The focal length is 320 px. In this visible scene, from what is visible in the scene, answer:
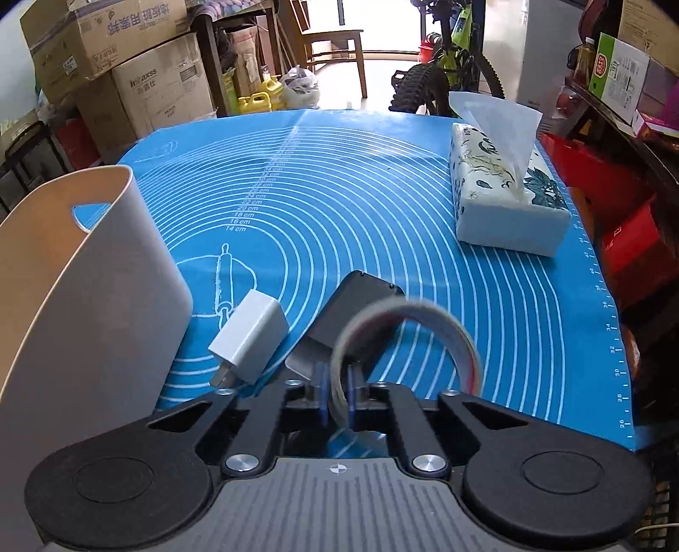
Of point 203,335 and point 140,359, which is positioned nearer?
point 140,359

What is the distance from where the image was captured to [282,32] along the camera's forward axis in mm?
1301

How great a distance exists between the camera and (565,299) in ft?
0.673

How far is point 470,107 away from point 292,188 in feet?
0.623

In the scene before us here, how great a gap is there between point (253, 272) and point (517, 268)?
0.213 metres

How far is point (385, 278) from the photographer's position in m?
0.232

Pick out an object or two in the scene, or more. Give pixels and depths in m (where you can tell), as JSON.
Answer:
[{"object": "white charger", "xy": [251, 338], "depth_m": 0.173}, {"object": "black remote", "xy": [357, 306]}, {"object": "blue mat", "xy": [382, 221], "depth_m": 0.269}, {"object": "tape roll", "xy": [408, 340], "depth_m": 0.202}]

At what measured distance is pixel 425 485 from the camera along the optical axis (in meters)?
0.051

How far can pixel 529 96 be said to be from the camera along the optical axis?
896 mm

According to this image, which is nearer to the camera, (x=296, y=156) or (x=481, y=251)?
(x=481, y=251)

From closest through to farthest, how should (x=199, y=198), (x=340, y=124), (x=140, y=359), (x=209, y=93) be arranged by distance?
(x=140, y=359), (x=199, y=198), (x=340, y=124), (x=209, y=93)

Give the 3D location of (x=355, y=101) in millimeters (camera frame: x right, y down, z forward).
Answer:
(102, -1144, 1572)

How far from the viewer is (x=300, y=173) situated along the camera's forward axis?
32.5 cm

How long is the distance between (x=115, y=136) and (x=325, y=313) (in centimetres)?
100.4

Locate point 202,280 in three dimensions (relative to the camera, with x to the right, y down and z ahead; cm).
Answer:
(-11.3, -1.7, 24.8)

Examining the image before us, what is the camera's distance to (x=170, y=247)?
0.912 feet

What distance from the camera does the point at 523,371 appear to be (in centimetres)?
17.9

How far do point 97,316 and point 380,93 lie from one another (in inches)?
79.97
